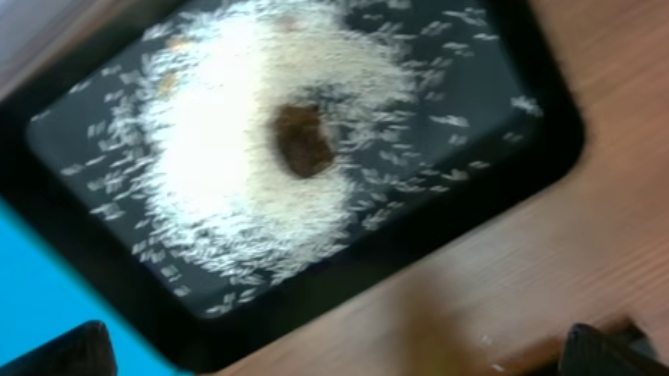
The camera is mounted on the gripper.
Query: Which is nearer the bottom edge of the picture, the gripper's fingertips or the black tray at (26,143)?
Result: the gripper's fingertips
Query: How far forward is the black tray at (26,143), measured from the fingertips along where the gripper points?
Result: 0.171 meters
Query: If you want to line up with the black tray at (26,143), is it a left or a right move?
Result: left
